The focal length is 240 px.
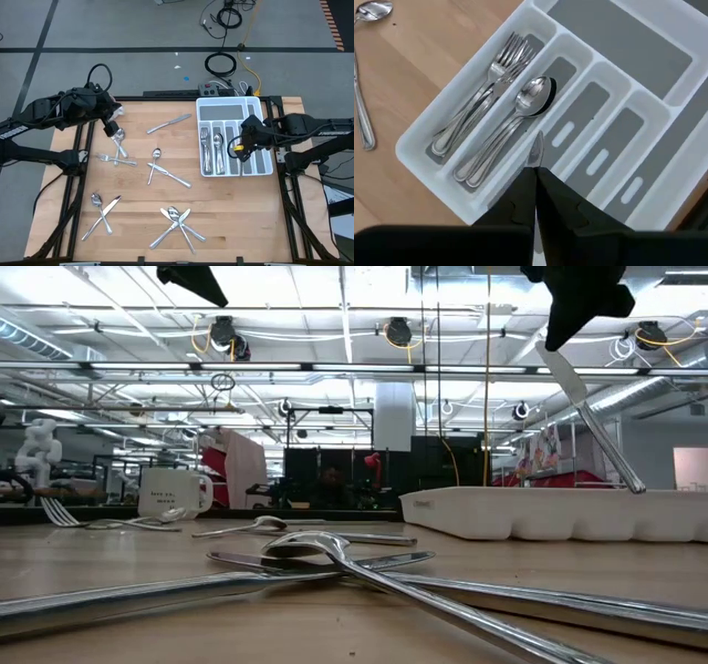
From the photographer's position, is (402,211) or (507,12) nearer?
(402,211)

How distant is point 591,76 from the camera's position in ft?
1.102

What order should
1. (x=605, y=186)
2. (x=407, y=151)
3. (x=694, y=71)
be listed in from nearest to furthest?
(x=407, y=151)
(x=605, y=186)
(x=694, y=71)

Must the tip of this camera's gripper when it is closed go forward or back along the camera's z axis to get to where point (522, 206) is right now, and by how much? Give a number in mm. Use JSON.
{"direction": "back", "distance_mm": 43}

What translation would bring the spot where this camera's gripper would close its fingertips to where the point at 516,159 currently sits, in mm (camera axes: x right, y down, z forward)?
(-21, 14, 189)

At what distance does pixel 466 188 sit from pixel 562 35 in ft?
0.787

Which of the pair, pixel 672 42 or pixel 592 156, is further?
pixel 672 42

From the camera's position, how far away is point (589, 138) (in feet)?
1.005

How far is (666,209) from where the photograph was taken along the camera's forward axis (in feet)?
0.941

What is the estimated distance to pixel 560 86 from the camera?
0.344m

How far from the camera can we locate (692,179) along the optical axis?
28.9 cm

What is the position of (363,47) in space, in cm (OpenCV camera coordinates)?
(-25.6, -13.1, 34.2)

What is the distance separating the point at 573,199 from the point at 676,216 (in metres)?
0.314

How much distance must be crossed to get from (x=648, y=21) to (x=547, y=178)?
36.6cm

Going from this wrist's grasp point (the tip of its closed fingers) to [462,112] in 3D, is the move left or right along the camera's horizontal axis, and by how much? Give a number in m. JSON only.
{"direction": "left", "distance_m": 0.094}

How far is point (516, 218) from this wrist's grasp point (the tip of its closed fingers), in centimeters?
4.9

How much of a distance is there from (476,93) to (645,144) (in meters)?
0.229

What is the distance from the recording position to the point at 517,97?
31.6 centimetres

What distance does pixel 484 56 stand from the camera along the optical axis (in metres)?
0.308

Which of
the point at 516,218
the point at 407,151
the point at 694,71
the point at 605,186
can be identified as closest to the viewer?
the point at 516,218

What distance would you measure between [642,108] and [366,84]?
1.300ft

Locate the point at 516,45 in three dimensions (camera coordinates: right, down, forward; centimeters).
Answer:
(-2.1, -11.9, 32.3)

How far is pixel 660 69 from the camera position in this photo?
356 millimetres

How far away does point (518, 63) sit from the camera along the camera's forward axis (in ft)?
1.058

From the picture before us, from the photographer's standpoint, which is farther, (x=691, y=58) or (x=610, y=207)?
(x=691, y=58)

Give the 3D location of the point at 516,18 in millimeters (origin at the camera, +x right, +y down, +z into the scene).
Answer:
(-21, -150, 312)

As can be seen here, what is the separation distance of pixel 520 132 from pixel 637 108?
0.164 m
